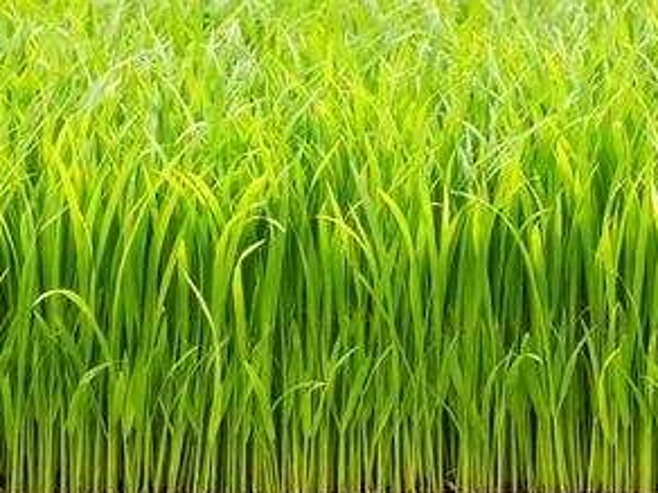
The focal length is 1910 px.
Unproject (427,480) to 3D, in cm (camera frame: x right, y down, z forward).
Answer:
(14, 33, 271)

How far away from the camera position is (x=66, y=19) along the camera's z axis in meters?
3.53

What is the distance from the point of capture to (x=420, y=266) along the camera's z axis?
260 cm

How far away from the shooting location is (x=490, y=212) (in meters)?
2.61

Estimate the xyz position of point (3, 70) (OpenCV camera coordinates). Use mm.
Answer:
(-540, -292, 3174)

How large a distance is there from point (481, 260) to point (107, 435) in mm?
582

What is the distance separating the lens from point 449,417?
2.74 metres

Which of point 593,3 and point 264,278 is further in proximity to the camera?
point 593,3

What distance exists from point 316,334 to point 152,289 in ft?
0.77

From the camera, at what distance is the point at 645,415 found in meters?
2.63

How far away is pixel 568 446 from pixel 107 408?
25.8 inches

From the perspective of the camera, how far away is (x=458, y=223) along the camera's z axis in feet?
8.62

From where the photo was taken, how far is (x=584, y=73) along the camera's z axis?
10.0 ft

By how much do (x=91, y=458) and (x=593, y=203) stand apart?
791 millimetres

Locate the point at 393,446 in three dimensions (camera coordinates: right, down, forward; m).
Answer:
(0.09, 0.29, 2.73)

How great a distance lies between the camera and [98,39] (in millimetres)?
3314

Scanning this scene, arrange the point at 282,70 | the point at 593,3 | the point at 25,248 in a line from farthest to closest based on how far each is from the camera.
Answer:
the point at 593,3 → the point at 282,70 → the point at 25,248

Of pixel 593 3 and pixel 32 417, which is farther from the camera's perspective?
pixel 593 3

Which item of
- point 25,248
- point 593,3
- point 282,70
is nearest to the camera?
point 25,248

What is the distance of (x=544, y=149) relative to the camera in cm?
273

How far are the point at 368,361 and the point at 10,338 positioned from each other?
492mm

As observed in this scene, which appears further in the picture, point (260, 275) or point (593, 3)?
point (593, 3)

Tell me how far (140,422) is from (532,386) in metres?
0.55
